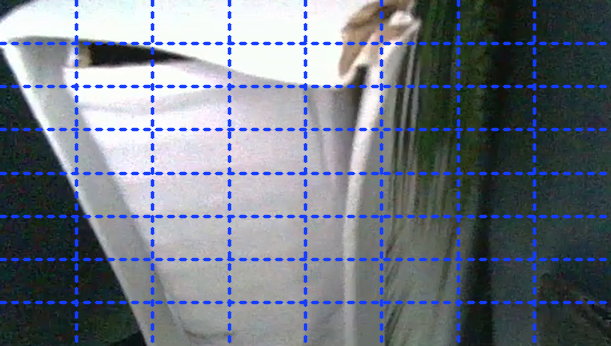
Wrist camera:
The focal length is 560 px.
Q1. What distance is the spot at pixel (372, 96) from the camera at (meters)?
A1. Depth: 0.062 m.

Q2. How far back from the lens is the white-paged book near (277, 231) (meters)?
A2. I'd say 0.072 m.

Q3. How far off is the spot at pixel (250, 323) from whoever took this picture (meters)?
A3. Depth: 0.078 m.

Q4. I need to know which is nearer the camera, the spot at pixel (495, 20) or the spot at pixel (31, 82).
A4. It looks like the spot at pixel (31, 82) is nearer.

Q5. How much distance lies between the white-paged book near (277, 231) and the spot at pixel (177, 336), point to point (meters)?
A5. Roughly 0.023 m.

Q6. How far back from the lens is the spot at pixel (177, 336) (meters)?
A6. Looks like 0.081 m.

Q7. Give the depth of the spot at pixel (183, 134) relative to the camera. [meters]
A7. Somewhere near 0.067 m.

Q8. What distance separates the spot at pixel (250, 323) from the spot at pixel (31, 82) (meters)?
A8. Best guess: 0.039 m.

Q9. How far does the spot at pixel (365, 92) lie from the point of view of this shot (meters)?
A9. 0.063 m or so.

